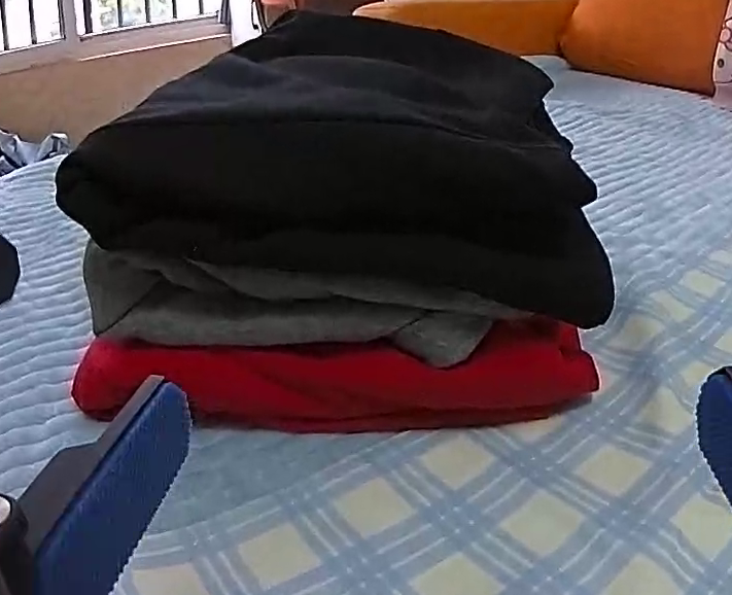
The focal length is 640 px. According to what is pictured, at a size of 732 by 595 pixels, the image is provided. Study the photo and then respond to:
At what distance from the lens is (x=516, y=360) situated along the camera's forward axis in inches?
12.20

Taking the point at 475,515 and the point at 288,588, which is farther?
the point at 475,515

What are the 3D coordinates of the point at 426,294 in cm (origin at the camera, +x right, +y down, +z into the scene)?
(2.8, -0.1, 29.6)

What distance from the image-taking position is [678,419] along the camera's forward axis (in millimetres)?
304

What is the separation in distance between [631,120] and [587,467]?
0.660 m

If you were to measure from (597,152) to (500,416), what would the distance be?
1.527ft

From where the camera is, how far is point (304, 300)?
31.2cm

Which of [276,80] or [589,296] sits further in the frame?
[276,80]

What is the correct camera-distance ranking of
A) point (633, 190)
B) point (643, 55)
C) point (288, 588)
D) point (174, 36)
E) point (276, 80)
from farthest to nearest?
point (174, 36), point (643, 55), point (633, 190), point (276, 80), point (288, 588)

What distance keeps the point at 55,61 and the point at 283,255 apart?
2373mm

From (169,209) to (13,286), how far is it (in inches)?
5.05

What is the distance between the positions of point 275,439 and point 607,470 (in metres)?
0.170

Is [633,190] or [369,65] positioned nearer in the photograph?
[369,65]

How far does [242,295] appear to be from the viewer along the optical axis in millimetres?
317

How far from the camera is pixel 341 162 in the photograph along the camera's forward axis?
0.869 feet

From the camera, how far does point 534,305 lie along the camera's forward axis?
28.8cm

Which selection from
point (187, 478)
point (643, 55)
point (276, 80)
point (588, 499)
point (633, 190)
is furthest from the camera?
point (643, 55)

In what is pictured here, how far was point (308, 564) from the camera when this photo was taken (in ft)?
0.838

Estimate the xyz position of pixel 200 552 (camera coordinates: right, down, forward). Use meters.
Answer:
(-0.075, 0.115, 0.260)

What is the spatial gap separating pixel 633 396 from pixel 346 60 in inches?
10.83

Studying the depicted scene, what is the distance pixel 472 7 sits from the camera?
1008 mm

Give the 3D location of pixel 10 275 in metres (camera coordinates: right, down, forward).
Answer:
(-0.096, -0.002, 0.151)

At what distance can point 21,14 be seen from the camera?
2.087 m
